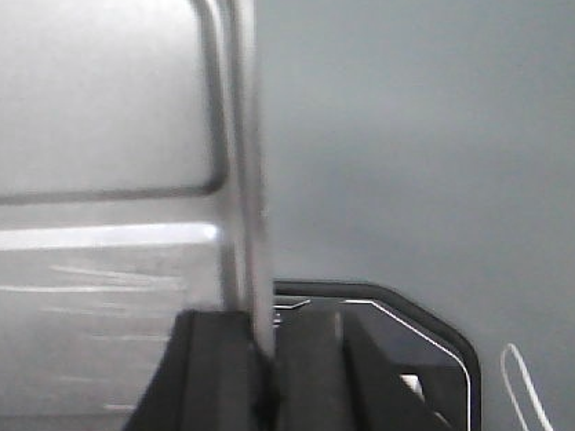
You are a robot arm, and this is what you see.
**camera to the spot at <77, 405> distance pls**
Approximately 14.1 cm.

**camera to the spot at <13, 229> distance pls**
Approximately 12.7 cm.

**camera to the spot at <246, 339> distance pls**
Approximately 10.6 cm.

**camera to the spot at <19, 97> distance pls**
Approximately 11.7 cm.

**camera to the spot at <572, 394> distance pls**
Approximately 95.6 cm.

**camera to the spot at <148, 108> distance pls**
Approximately 11.7 cm.

